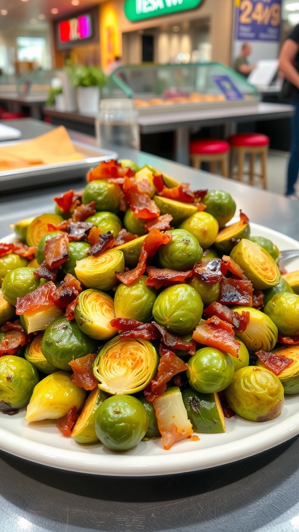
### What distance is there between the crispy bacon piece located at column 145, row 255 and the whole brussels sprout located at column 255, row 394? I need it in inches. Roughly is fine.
4 inches

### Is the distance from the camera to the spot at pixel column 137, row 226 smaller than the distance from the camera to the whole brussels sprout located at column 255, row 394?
No

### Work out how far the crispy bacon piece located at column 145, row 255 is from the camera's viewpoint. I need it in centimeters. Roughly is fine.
40 centimeters

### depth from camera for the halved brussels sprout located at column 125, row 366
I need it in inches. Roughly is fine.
14 inches

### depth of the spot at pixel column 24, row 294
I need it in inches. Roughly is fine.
16 inches

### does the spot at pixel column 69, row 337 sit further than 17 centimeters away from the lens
Yes

